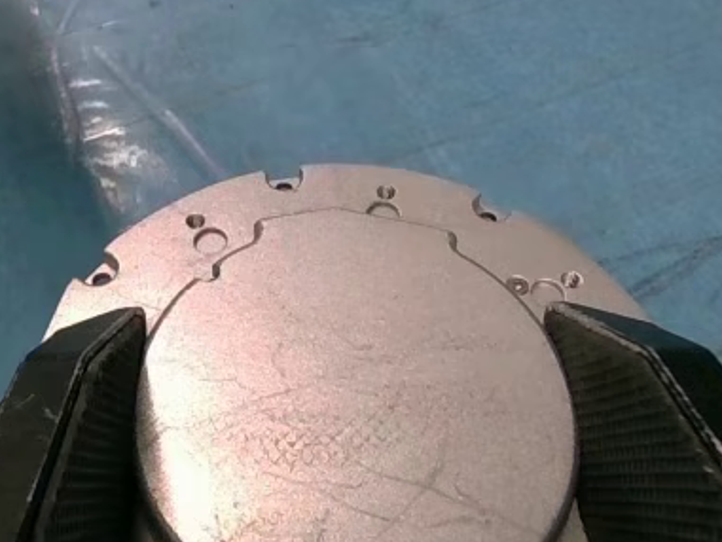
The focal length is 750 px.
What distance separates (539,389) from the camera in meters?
0.095

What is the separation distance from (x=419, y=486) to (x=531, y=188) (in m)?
0.102

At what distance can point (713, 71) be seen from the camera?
0.635 feet

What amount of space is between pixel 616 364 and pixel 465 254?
3.3 cm

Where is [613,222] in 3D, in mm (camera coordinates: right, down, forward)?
(53, -10, 168)

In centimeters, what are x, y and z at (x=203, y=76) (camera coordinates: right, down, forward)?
(-4.1, -5.1, 19.4)

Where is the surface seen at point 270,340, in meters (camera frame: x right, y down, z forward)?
(-0.012, 0.009, 0.096)

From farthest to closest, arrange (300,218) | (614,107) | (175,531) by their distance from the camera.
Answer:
(614,107) → (300,218) → (175,531)

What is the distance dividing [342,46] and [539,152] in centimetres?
6.0

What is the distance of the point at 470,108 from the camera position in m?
0.186

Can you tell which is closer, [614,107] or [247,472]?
[247,472]

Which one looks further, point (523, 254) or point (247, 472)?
point (523, 254)

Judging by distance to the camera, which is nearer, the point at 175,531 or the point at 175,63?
the point at 175,531

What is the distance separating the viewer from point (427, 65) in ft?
0.640

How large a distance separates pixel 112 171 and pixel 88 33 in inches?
2.15

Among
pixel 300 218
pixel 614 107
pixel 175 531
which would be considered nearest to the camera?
pixel 175 531

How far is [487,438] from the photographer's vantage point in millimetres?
90

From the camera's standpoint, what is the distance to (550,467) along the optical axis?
0.089 meters

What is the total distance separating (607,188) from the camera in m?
0.173

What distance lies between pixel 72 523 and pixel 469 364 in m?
0.051

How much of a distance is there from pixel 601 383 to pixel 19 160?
5.83 inches

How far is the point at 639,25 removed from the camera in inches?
7.99

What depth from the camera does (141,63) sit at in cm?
19.7
